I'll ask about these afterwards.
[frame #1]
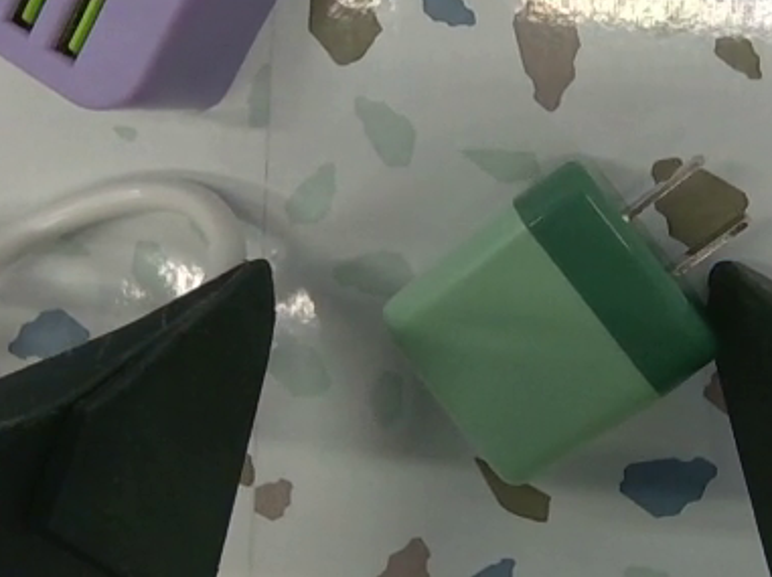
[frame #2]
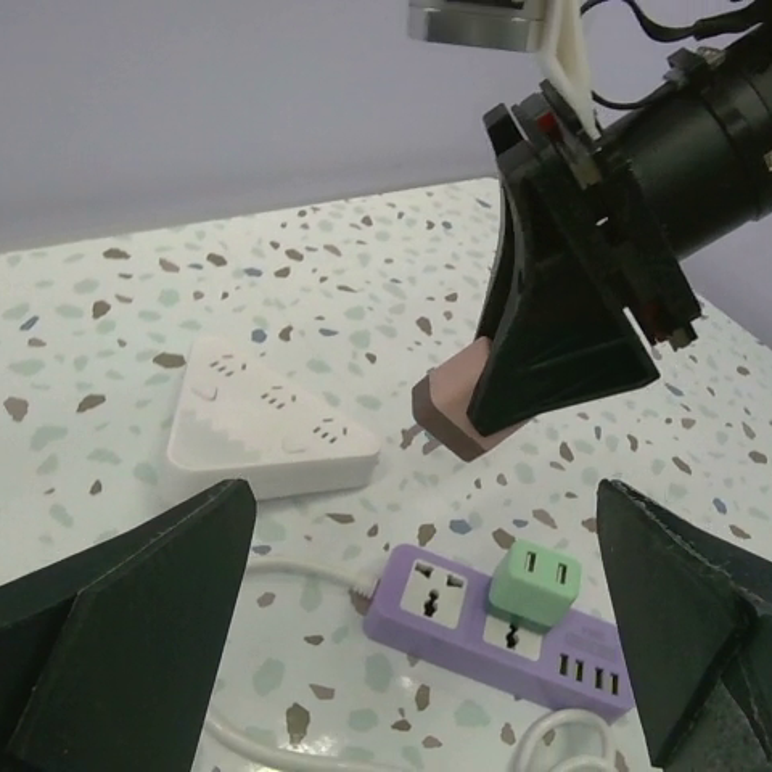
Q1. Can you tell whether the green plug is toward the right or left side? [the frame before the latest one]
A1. right

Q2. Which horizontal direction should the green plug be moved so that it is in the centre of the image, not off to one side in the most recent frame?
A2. left

